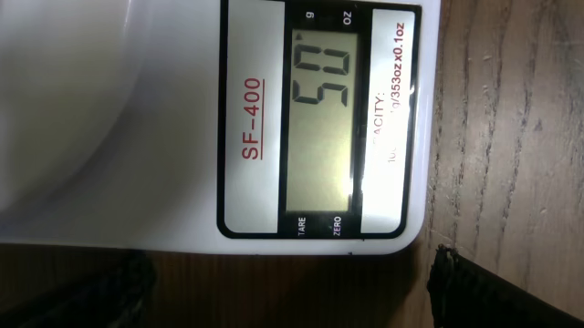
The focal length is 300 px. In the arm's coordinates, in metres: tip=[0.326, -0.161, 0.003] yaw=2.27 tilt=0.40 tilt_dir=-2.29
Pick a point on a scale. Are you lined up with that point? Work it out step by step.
Scale: pixel (138, 137)
Where the gripper would land: (292, 258)
Offset right in the picture ≈ -0.045 m
Offset up in the picture ≈ 0.042 m
Picture right, in the arm's axes = (cos(yaw), sin(yaw)) = (cos(2.27), sin(2.27)) = (-0.644, 0.765)
Picture up, in the arm's axes = (-sin(yaw), cos(yaw)) = (-0.765, -0.644)
Move = offset right × picture right + offset up × picture up = -0.045 × (-0.644, 0.765) + 0.042 × (-0.765, -0.644) = (-0.003, -0.061) m
Target = tip + move = (0.326, -0.161) + (-0.003, -0.061) = (0.323, -0.222) m
Distance to move = √((-0.003)² + (-0.061)²) = 0.061 m
Lined up (within 0.02 m)? 0.061 ≥ 0.02, so no
